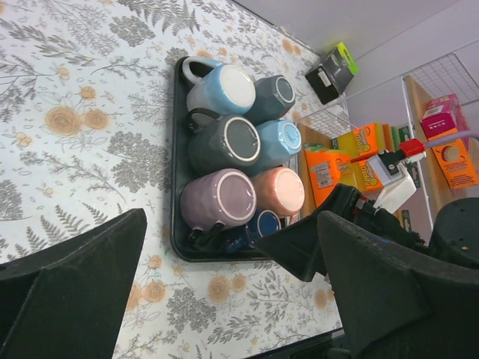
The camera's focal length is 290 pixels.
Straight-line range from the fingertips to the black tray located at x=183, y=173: 32.7cm.
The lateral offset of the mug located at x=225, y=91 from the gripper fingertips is 1.3cm to the left.
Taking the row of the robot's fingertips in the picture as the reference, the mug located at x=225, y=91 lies above it.
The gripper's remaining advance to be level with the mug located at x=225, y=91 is 30.4cm.
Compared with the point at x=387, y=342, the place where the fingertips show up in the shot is higher.
